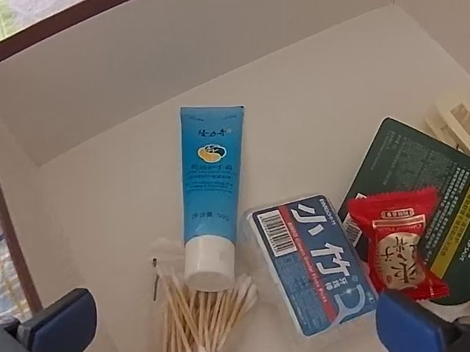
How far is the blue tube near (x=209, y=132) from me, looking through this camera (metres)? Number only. 0.327
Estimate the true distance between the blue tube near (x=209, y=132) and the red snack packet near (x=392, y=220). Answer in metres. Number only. 0.140
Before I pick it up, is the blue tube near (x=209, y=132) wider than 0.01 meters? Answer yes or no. Yes.
